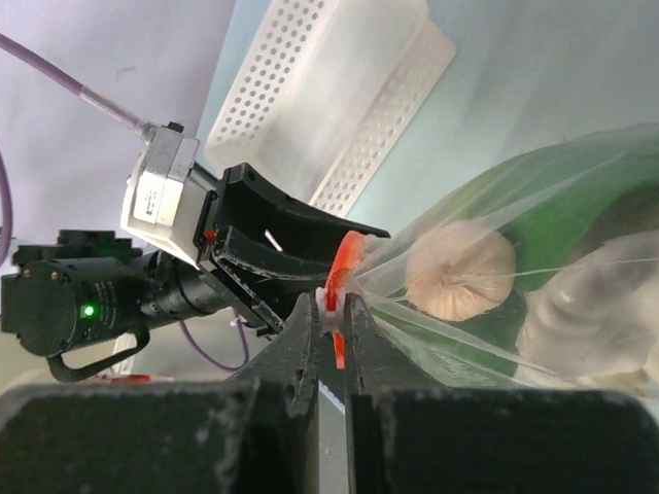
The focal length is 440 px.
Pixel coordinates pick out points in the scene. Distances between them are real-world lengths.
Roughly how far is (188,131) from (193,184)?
0.61 metres

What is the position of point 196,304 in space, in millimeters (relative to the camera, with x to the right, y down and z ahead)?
(-91, 39, 305)

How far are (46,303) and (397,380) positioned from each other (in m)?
0.25

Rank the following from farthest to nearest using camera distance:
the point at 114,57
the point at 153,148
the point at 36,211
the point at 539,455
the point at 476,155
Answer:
the point at 36,211
the point at 114,57
the point at 476,155
the point at 153,148
the point at 539,455

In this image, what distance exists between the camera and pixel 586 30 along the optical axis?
0.37 m

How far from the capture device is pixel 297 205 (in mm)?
313

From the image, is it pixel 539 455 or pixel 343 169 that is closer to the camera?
pixel 539 455

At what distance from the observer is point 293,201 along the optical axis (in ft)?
1.04

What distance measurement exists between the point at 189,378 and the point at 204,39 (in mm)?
577

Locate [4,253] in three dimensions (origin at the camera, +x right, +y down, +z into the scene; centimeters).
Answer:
(-27.3, 0.6, 37.2)

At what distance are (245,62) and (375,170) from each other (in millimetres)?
212

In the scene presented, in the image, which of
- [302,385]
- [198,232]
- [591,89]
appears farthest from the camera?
[591,89]

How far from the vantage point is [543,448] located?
0.103ft

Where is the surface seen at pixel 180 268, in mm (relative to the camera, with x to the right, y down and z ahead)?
(-101, 14, 301)

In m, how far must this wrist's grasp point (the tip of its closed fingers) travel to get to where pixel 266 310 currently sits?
0.14

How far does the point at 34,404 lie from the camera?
3.4 cm

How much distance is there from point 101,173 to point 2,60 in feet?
0.69

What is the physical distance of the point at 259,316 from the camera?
0.29 metres

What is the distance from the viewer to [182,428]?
0.107ft

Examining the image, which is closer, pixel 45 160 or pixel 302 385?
pixel 302 385

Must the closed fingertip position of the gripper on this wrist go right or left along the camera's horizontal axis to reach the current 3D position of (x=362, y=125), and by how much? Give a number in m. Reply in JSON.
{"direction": "right", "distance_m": 0.031}

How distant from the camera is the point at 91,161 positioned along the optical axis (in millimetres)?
730

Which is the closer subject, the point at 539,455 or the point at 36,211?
the point at 539,455

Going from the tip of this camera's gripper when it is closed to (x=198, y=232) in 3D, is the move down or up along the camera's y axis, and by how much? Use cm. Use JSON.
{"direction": "up", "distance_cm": 2.6}

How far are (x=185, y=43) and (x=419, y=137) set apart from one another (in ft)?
1.50

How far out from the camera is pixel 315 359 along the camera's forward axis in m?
0.09

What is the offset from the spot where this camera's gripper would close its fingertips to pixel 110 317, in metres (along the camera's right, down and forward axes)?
(-0.136, 0.026, 0.123)
